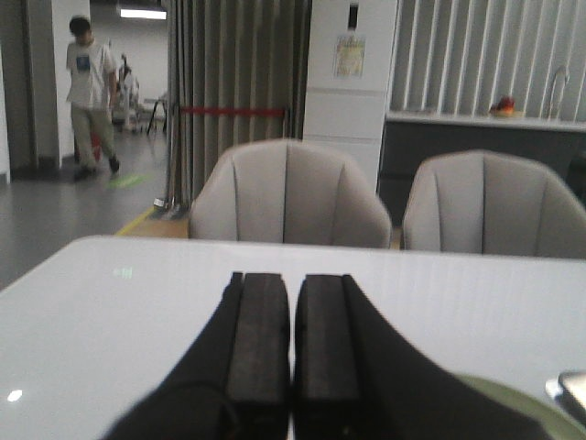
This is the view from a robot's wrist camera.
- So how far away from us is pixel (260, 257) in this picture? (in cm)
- 81.0 cm
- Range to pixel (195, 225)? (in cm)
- 101.5 cm
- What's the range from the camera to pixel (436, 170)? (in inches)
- 46.6 in
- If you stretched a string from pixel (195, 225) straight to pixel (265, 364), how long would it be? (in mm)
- 961 mm
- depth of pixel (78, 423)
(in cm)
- 39.4 cm
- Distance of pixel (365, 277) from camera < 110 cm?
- yes
